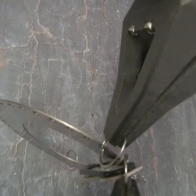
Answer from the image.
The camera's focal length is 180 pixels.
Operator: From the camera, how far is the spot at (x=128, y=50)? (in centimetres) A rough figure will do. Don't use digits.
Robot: twelve centimetres
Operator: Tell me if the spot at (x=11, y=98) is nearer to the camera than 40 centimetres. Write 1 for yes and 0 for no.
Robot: 1
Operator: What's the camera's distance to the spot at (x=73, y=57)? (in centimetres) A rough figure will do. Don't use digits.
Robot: twenty-eight centimetres
